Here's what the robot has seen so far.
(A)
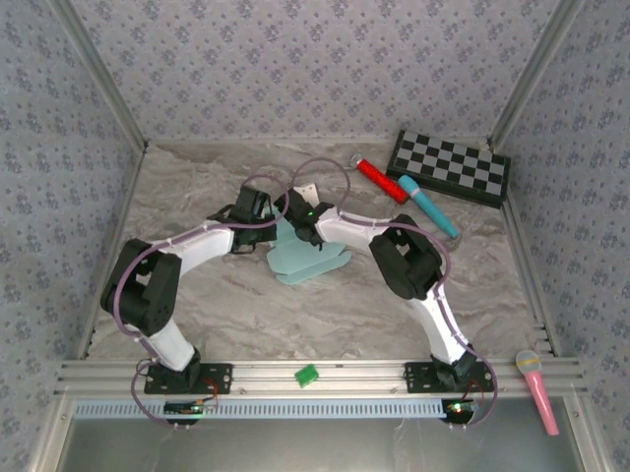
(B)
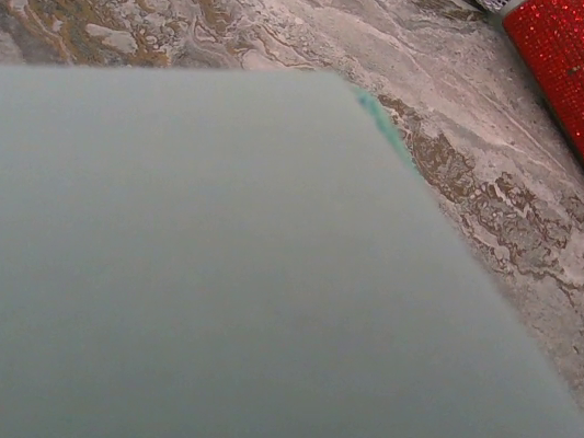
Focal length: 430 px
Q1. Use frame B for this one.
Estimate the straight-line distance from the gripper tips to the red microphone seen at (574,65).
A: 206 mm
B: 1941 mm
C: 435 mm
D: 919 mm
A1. A

